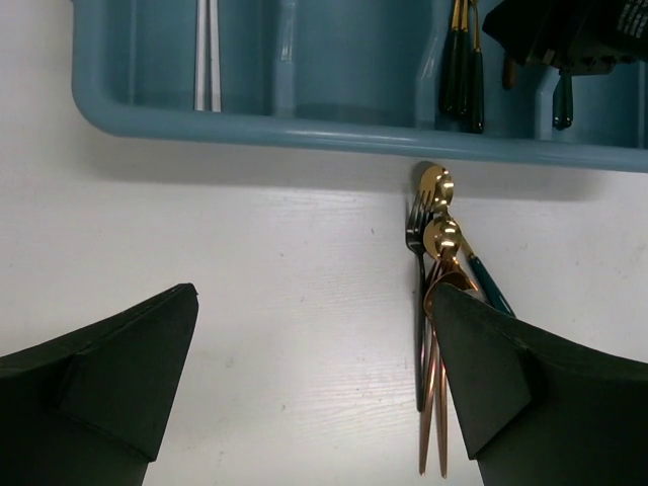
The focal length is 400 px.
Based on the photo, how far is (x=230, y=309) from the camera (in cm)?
34.9

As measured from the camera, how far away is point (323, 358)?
0.368 metres

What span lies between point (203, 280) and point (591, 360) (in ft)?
1.027

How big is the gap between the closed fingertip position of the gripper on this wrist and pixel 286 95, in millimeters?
210

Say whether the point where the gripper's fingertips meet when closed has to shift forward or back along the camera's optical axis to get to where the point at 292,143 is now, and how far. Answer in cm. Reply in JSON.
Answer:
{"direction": "forward", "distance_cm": 12.7}

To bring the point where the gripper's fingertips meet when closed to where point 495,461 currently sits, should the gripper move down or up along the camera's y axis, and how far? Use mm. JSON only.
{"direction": "down", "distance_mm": 36}

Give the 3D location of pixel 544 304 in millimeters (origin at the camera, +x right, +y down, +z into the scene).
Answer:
(233, 59, 422)

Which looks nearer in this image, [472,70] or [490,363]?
[490,363]

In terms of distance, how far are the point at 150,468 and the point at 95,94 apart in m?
0.295

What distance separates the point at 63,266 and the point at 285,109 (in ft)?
0.721

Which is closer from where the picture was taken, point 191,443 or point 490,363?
point 490,363

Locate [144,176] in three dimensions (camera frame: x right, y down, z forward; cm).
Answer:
(-15.5, -6.1, 33.4)

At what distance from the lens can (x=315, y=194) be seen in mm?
367

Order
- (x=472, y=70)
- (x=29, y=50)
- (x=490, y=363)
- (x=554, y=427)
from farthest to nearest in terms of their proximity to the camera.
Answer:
(x=472, y=70) > (x=29, y=50) > (x=490, y=363) > (x=554, y=427)

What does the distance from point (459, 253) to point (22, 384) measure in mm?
380

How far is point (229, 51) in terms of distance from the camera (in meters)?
0.341

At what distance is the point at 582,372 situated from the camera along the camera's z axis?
2.57 inches

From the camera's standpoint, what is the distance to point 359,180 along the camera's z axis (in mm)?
376

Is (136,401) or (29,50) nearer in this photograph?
(136,401)

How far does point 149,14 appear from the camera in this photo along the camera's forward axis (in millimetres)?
303

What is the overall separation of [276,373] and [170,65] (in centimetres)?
28.0

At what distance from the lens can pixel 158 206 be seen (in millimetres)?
336

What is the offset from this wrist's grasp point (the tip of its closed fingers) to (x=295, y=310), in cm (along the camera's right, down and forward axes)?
(-2.3, 4.0, 21.3)

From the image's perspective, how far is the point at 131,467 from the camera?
10.1cm

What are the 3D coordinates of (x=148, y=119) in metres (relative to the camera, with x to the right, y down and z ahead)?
(-0.114, -0.082, 0.251)

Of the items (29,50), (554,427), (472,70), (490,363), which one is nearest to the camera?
(554,427)

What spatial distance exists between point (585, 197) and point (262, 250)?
0.357 metres
